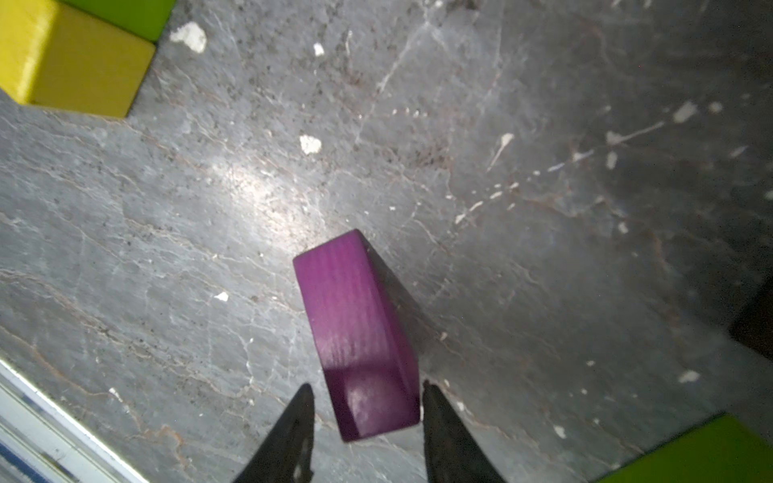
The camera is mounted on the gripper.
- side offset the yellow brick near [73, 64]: left by 8.8 centimeters
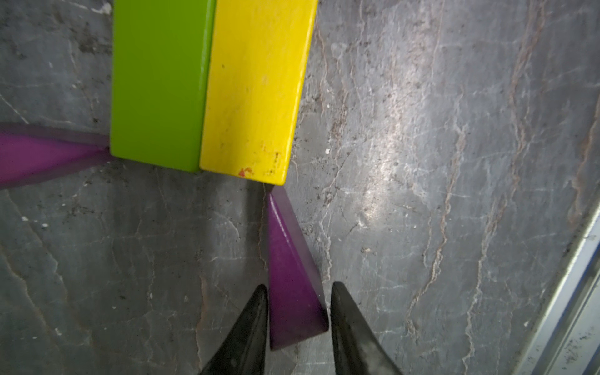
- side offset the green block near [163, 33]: left by 4.0 centimeters
